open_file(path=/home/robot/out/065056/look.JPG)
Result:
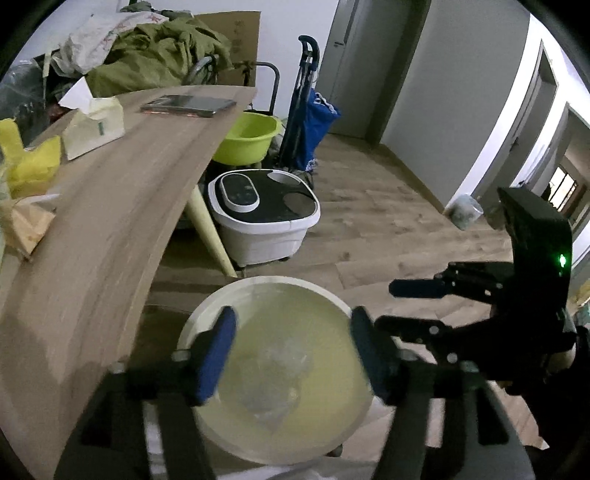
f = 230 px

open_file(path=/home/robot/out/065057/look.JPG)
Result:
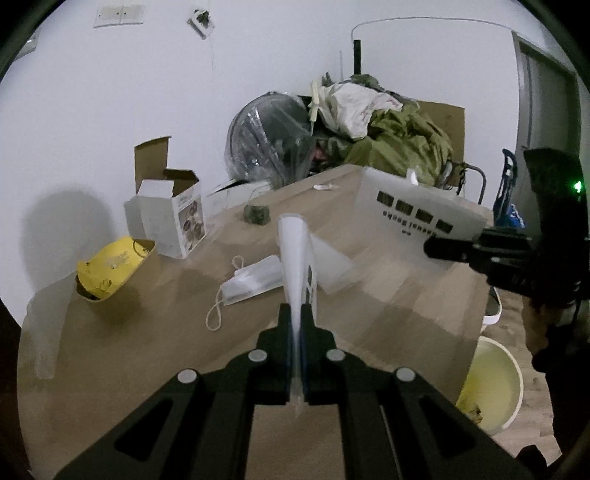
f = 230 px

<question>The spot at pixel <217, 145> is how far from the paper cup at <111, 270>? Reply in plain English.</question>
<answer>That's roughly 24.7 in.</answer>
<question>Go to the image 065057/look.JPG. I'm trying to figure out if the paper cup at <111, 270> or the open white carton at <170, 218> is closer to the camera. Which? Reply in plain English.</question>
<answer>Looks like the paper cup.</answer>
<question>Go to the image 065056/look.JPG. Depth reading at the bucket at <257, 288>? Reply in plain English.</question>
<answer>About 11.4 in.</answer>
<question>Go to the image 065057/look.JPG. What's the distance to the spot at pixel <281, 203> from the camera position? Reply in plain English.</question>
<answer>22.7 in or so.</answer>
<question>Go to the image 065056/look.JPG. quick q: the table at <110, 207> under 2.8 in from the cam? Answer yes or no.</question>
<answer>No</answer>
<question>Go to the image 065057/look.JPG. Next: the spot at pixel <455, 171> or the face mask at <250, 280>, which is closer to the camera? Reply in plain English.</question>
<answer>That's the face mask at <250, 280>.</answer>
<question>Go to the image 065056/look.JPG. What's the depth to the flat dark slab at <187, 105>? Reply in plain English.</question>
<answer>Depth: 10.6 in.</answer>
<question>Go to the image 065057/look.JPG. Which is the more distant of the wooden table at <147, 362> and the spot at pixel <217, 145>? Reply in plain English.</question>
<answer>It would be the spot at pixel <217, 145>.</answer>
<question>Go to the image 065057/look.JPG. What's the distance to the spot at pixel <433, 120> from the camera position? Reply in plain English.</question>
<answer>It's roughly 55.7 in from the lens.</answer>
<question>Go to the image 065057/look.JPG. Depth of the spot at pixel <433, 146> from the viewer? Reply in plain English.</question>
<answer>Close to 28.5 in.</answer>
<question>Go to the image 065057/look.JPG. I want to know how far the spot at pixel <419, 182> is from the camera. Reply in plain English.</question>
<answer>Estimated at 28.5 in.</answer>
